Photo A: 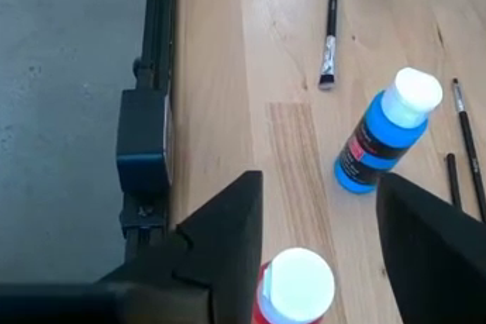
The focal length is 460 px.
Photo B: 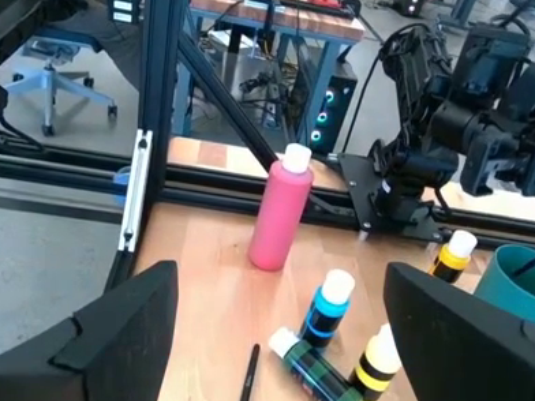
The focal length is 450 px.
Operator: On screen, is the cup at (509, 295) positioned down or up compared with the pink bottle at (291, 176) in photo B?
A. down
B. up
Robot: A.
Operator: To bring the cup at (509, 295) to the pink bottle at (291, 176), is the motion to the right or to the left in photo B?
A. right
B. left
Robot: B.
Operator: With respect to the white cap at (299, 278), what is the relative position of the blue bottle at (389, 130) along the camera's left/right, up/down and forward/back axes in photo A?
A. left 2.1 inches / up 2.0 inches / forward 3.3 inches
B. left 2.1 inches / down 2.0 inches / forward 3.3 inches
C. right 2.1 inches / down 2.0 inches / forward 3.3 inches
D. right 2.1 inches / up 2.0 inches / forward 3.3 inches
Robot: D.
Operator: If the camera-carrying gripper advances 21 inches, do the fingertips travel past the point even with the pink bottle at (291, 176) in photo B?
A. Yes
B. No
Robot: A.
